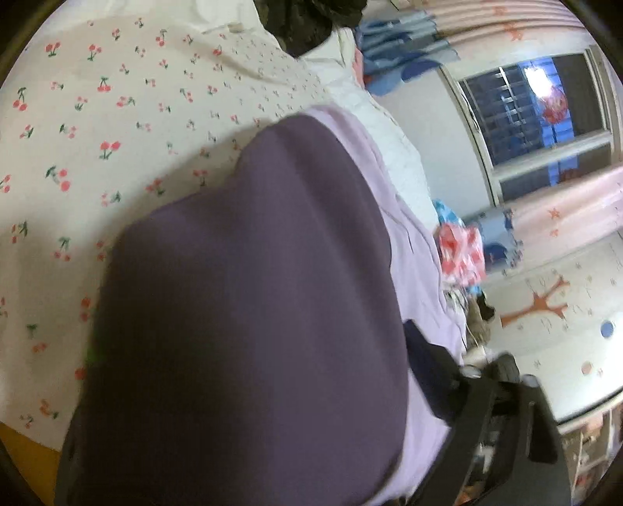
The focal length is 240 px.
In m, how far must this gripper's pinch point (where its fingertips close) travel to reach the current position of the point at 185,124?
0.192

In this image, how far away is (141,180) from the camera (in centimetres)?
12.3

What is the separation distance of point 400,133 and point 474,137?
47.0 cm

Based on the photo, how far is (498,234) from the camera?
1172 mm

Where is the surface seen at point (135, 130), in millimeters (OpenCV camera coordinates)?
(-131, -95, 120)

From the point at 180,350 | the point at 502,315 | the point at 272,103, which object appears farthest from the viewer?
the point at 502,315

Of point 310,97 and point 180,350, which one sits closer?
point 180,350

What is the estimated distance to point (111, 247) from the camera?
0.099 meters

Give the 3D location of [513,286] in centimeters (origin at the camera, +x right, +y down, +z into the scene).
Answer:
(160.9, 21.4, 140.9)

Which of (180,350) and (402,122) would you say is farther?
(402,122)

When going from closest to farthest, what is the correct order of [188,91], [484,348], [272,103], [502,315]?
[188,91] → [272,103] → [484,348] → [502,315]

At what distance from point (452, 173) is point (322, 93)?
0.986m

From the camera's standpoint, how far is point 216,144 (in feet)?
0.623

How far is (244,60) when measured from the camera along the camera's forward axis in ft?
0.844

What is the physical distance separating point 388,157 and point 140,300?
823 millimetres

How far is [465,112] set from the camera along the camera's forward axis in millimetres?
846

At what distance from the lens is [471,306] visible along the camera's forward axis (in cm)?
103.3

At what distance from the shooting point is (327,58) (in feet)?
1.832

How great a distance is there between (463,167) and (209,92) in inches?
53.09

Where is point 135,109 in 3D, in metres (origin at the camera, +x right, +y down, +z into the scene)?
(-0.138, -0.117, 0.118)

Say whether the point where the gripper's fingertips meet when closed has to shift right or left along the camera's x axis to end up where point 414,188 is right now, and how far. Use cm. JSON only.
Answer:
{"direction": "right", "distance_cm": 39.7}

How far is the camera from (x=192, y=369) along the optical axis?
0.067m

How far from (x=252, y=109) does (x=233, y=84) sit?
0.046 m

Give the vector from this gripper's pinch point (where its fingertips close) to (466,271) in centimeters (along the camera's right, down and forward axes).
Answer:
(74.1, 1.8, 84.7)

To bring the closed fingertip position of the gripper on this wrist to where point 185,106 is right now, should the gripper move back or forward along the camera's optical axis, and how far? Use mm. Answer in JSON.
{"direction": "forward", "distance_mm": 34}

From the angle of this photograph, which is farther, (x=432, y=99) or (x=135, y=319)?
(x=432, y=99)

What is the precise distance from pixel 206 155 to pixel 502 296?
6.792 ft
